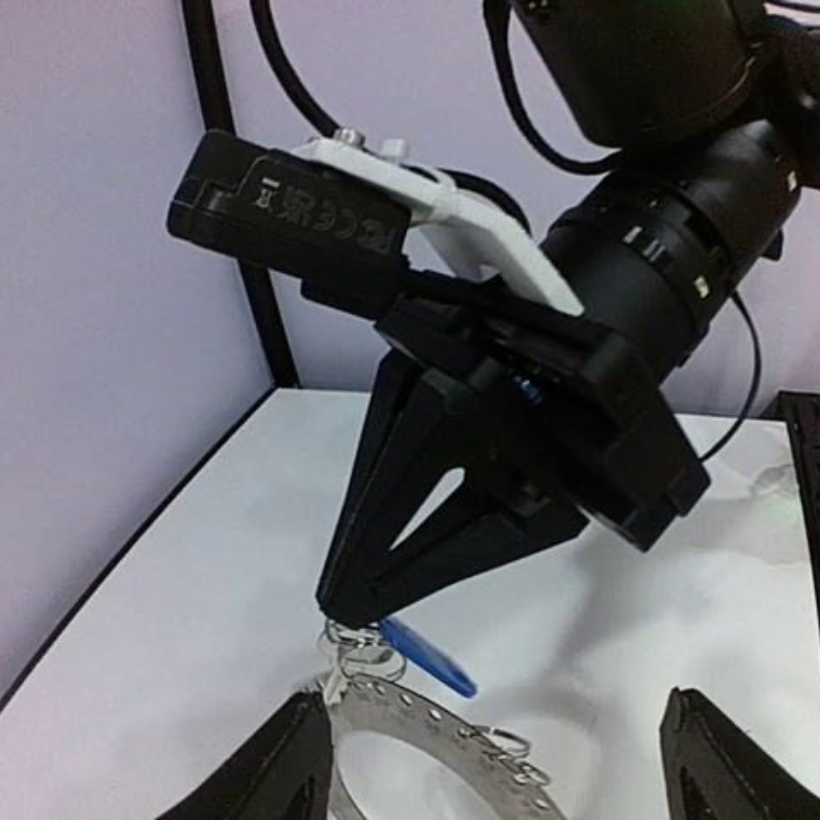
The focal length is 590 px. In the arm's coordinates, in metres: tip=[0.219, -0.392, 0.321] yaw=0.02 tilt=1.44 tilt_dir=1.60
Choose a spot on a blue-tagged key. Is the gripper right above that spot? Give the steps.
Blue-tagged key: pixel (404, 639)
Spot straight below the gripper: below the image
Gap right in the image ≈ -0.035 m
Gap up in the image ≈ 0.062 m
Image right, in the arm's axes = (cos(yaw), sin(yaw)) = (cos(0.02), sin(0.02)) = (1.000, 0.020)
Image up, in the arm's axes = (-sin(yaw), cos(yaw)) = (-0.020, 1.000)
Move = gap right · image right + gap up · image up = -0.035 · (1.000, 0.020) + 0.062 · (-0.020, 1.000) = (-0.036, 0.061) m
Target = tip + move = (0.219, -0.392) + (-0.036, 0.061) = (0.183, -0.331) m
Distance to move = √((-0.036)² + 0.061²) = 0.071 m
Lined up (within 0.02 m)? 0.071 ≥ 0.02, so no
